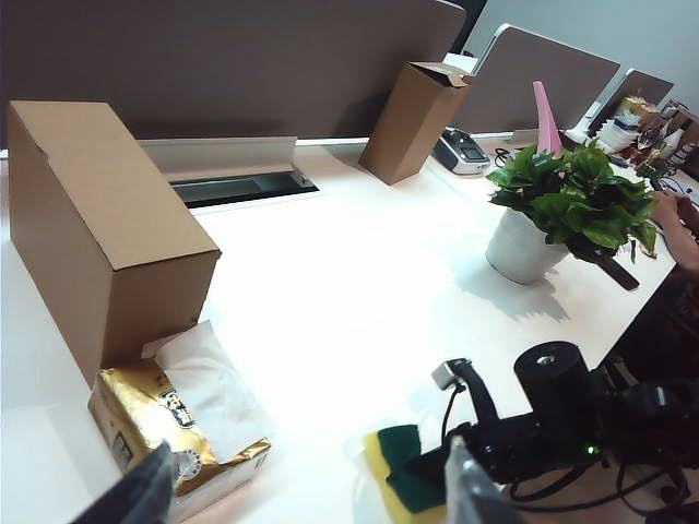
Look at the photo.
For the tissue pack to be kept by the crop, which half of the frame should be trimmed off, left or right?
right
Would at least one of these be false in the camera view: 'the tissue pack is right of the gripper', 'the gripper is left of the tissue pack'?
yes
